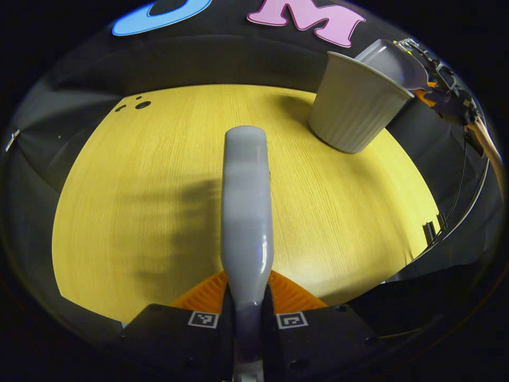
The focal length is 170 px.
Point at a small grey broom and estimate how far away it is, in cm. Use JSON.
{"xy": [247, 201], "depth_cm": 11.2}
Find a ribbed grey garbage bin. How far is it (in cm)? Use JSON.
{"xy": [354, 105], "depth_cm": 24.4}
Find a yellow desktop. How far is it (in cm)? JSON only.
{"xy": [133, 212], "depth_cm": 23.9}
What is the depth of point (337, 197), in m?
0.30
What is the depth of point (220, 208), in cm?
26.5
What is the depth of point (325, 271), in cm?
22.8
